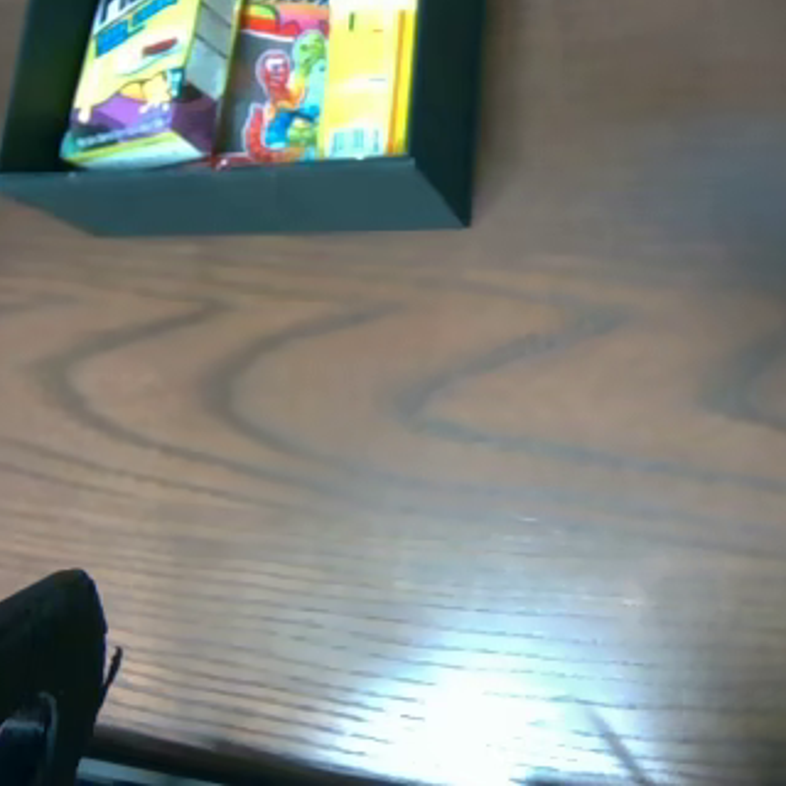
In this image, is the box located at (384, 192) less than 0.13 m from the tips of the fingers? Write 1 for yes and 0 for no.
0
